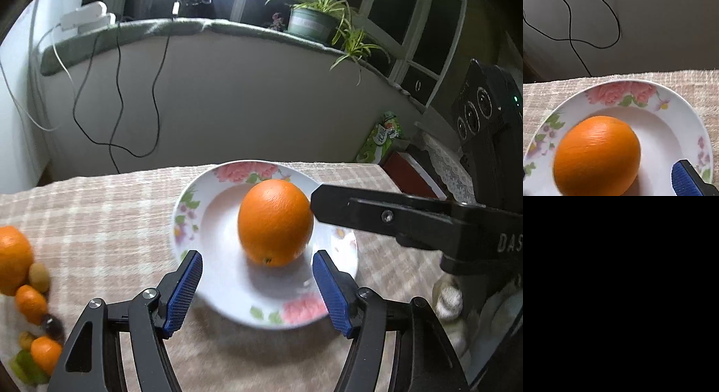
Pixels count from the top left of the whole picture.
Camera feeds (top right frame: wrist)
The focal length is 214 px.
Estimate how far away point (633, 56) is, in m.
0.606
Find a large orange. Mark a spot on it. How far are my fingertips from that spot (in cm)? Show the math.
Where the fingertips would meet: at (596, 162), depth ≈ 12.9 cm
Large orange: at (597, 160), depth ≈ 14.2 cm
Ahead = object depth - fingertip depth = 14.2 - 12.9 = 1.3 cm
Right of the fingertips ≈ 0.1 cm
Down from the fingertips ≈ 0.2 cm
Total distance = √(ahead² + right² + down²) = √(1.3² + 0.1² + 0.2²) = 1.3 cm
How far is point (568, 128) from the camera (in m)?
0.227
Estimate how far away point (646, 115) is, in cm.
19.8
